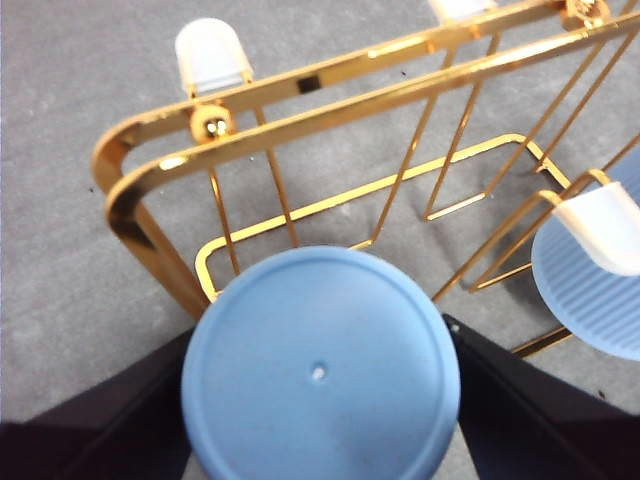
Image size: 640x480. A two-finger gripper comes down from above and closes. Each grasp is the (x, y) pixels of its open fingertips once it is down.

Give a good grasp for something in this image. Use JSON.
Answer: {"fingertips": [[530, 97], [570, 125]]}

